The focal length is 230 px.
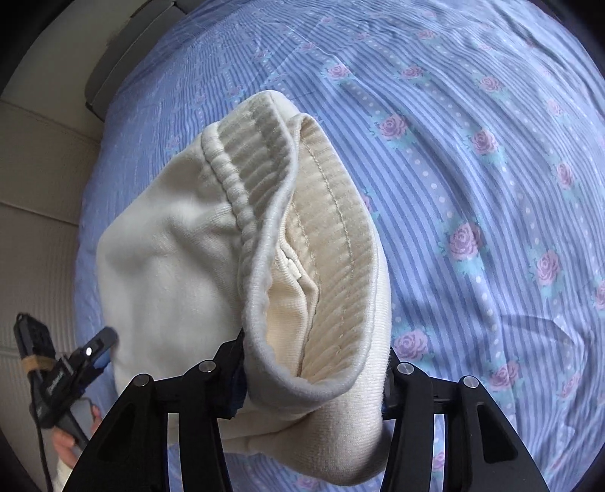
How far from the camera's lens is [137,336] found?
152 mm

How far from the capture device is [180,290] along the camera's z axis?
0.14 meters

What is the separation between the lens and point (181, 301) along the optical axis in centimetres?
13.8

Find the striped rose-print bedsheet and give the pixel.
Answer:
(472,170)

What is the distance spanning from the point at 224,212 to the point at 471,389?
141mm

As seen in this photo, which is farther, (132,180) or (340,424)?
(132,180)

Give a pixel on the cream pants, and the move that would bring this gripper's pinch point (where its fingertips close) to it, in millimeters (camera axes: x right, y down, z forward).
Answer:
(170,265), offset (-96, -32, 15)

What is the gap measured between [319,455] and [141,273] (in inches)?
7.00

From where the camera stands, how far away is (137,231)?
15.3 centimetres

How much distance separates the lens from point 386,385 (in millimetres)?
75

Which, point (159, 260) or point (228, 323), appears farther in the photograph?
point (159, 260)

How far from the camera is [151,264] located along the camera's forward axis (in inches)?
5.97

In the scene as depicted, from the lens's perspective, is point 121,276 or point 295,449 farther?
point 121,276

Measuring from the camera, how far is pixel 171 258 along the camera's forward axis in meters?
0.14

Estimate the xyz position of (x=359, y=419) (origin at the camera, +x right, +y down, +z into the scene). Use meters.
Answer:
(0.019, 0.056, 0.066)

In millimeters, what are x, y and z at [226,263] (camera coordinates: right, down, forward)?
(-44, 3, 124)

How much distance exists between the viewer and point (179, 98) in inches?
10.11

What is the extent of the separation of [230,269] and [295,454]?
0.320 ft

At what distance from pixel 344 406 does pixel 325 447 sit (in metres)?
0.02
